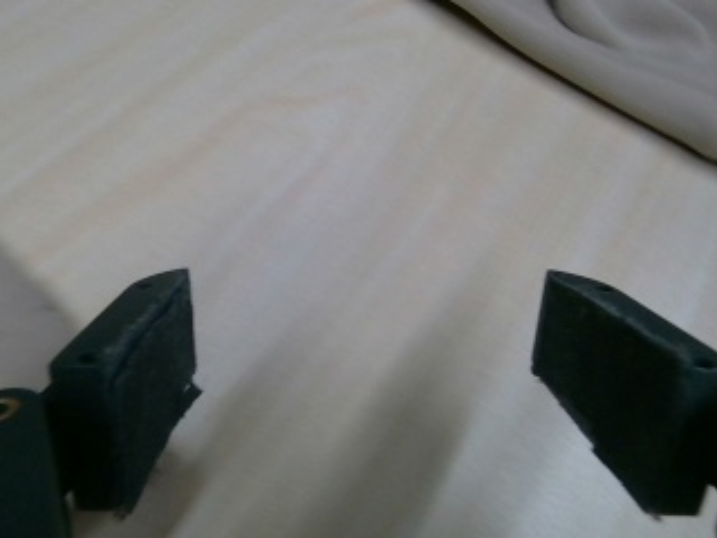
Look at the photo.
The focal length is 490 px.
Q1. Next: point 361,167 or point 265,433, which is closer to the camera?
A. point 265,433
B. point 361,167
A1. A

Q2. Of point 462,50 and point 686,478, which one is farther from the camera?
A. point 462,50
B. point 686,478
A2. A

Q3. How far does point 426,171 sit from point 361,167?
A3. 22 mm

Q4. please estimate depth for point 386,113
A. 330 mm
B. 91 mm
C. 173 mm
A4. C

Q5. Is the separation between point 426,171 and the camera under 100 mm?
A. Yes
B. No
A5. B

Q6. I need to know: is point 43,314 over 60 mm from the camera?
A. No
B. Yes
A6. B

